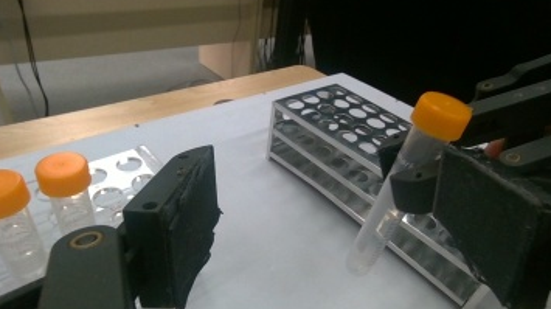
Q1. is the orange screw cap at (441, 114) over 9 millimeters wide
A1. Yes.

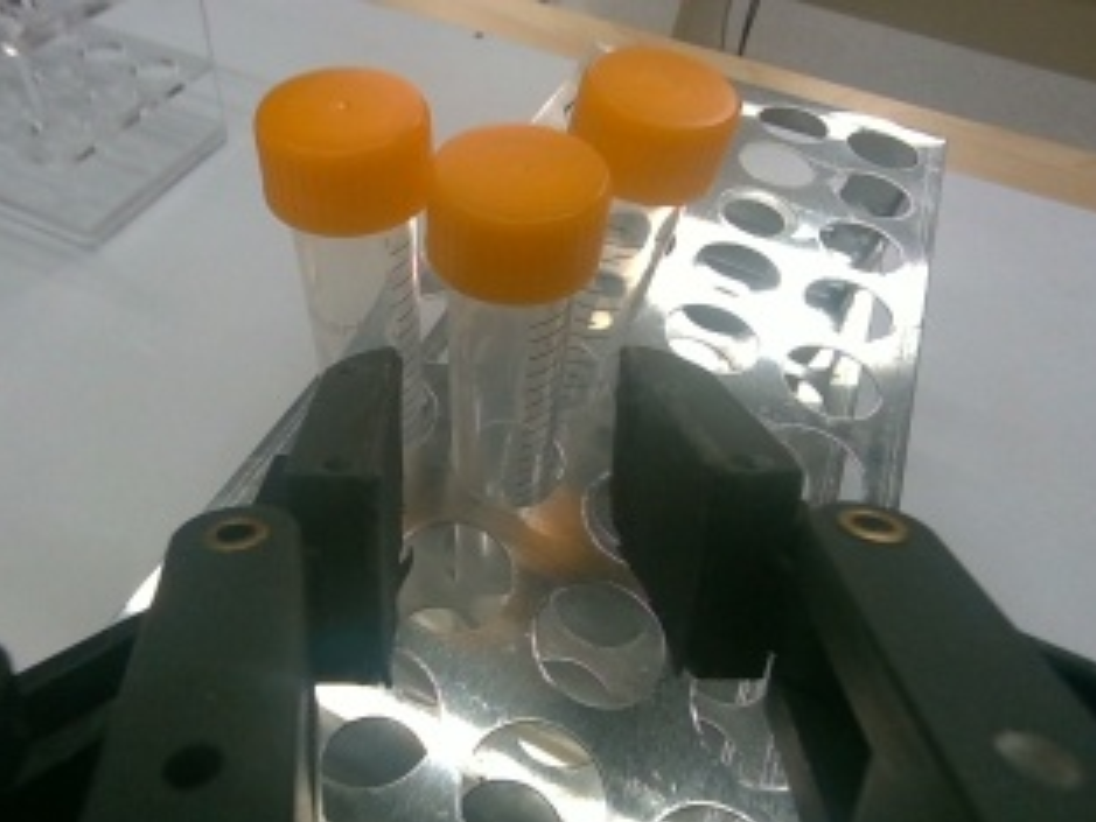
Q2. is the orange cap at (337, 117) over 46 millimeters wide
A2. No.

